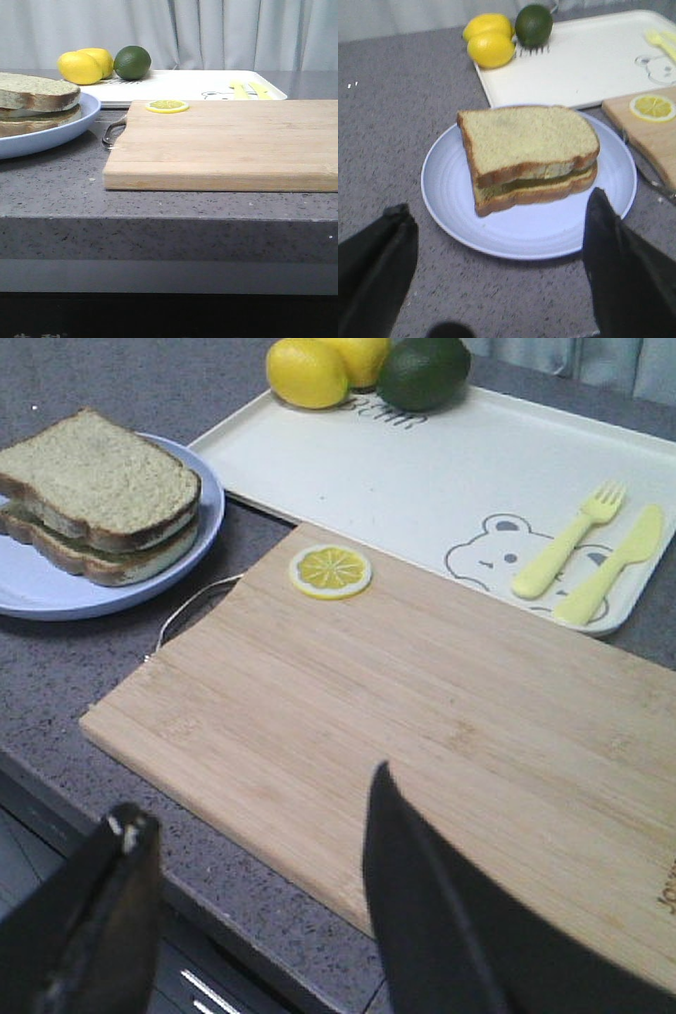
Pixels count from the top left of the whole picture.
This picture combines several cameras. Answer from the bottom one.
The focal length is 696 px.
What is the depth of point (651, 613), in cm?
47.7
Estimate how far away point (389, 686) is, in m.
0.42
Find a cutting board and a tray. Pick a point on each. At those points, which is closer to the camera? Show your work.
Cutting board: at (433, 718), depth: about 40.3 cm
Tray: at (404, 469), depth: about 60.1 cm
Compare the depths: 40.3 < 60.1
Answer: cutting board
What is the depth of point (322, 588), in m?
0.48
